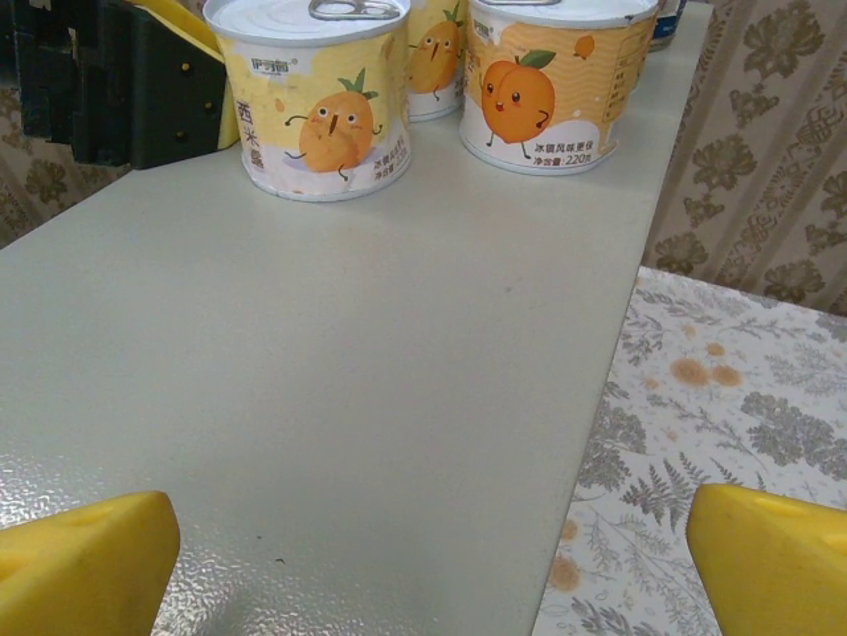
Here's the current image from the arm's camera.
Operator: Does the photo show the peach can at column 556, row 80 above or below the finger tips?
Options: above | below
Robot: above
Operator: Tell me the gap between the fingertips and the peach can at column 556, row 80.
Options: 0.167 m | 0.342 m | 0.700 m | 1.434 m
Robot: 0.167 m
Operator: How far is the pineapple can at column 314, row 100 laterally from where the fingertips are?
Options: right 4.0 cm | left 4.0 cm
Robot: left 4.0 cm
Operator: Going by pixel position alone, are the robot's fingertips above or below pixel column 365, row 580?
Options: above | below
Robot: above
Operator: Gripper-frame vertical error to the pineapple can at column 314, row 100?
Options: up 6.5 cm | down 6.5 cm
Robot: up 6.5 cm
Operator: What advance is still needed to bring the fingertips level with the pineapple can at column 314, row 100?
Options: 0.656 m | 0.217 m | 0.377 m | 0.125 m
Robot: 0.125 m
